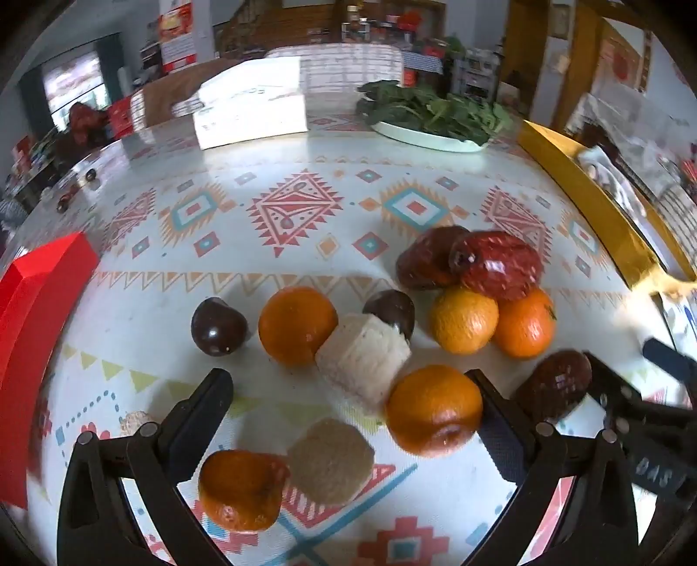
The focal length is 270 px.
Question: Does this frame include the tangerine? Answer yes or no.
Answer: yes

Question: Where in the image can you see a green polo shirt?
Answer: I can't spot any green polo shirt.

